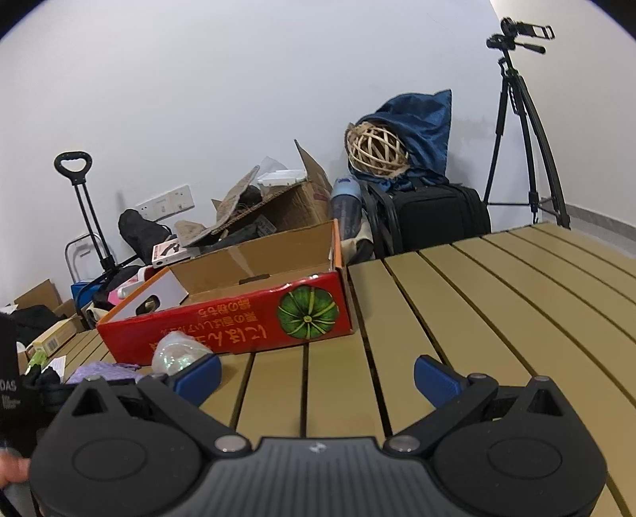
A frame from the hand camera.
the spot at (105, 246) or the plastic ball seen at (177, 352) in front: plastic ball seen at (177, 352)
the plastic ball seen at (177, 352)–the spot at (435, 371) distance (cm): 22
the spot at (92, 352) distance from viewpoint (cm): 43
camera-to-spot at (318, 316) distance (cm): 29
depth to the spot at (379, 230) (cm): 47
